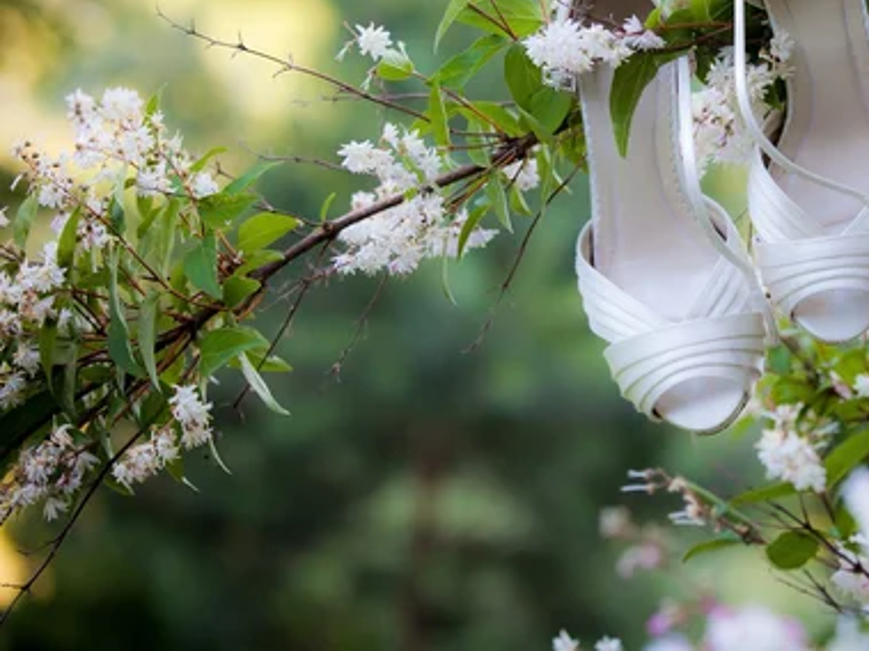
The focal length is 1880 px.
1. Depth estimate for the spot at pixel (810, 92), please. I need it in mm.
883 mm
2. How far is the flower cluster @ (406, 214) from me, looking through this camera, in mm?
881 mm
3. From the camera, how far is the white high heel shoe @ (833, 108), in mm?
881 mm
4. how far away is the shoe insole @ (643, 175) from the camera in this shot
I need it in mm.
919 mm
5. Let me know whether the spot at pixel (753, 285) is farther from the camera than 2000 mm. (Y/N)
N
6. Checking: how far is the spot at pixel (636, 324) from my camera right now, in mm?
831 mm
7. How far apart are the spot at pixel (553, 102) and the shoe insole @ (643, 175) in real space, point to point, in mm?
78 mm
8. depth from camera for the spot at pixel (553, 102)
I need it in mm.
860 mm
